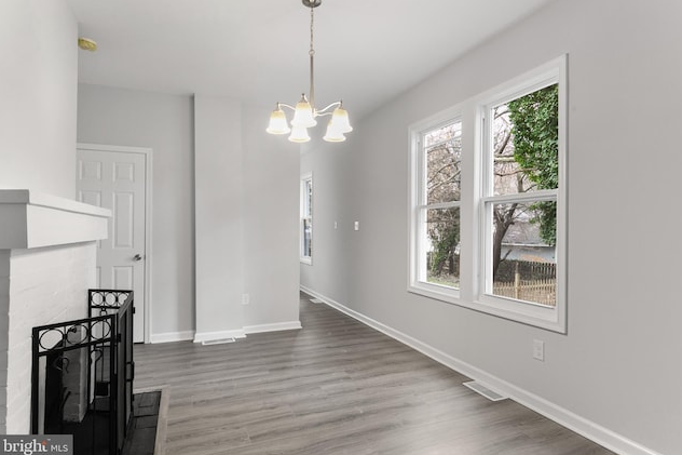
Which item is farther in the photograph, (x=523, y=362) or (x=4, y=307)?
(x=523, y=362)

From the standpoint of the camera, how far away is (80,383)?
2.03m

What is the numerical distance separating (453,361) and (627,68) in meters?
2.45

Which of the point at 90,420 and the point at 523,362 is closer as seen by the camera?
the point at 90,420

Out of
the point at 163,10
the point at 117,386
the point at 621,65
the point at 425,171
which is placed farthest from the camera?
the point at 425,171

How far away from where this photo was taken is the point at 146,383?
3.11 meters

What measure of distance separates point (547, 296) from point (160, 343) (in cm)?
373

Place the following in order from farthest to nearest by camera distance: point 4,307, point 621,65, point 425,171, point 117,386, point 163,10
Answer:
point 425,171, point 163,10, point 621,65, point 117,386, point 4,307

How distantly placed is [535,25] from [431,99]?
1.23 m

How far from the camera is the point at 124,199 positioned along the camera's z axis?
4150 millimetres

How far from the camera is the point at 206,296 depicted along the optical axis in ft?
14.3

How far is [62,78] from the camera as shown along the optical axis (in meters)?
2.49

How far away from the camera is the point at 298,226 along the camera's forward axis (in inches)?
193

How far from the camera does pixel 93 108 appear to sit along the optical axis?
4072mm

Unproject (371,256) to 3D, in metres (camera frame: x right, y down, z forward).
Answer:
(0.38, 0.36, 4.96)

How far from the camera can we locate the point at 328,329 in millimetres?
4771

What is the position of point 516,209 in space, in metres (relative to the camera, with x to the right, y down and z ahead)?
(1.31, -0.14, 2.97)

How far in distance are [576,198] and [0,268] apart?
280 centimetres

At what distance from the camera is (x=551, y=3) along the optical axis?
2553 millimetres

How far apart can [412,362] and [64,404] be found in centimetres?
261

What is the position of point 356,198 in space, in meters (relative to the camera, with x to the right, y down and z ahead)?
(0.21, -0.39, 5.34)

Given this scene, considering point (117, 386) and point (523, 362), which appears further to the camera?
point (523, 362)

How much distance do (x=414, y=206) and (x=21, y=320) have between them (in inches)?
131
